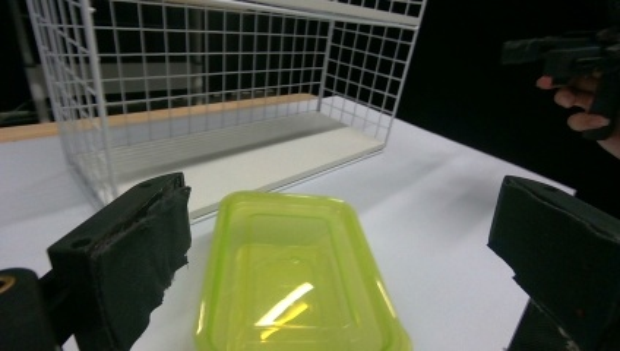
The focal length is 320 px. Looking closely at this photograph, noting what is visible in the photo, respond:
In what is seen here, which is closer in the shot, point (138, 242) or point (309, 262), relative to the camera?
point (138, 242)

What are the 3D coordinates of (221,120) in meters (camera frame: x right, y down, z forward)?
(-0.133, -0.083, 0.477)

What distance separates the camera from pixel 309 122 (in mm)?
548

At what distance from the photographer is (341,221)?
287 mm

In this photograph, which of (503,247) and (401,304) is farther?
(401,304)

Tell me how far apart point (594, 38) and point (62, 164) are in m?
0.58

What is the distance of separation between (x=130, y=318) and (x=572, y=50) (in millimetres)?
379

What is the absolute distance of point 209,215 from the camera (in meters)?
0.31

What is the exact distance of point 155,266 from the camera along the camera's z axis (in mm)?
72

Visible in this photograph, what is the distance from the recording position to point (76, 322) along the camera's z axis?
0.182 ft

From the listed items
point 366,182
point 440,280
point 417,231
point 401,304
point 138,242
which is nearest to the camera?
point 138,242

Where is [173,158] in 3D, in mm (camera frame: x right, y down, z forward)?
(-159, -20, 368)

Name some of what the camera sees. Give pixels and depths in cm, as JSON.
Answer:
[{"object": "container", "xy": [296, 275], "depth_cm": 26.0}]

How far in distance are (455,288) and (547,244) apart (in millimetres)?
235

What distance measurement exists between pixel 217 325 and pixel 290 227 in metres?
0.11

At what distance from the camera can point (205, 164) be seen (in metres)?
0.37

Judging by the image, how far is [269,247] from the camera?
28.1 centimetres

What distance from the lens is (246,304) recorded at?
0.23 meters
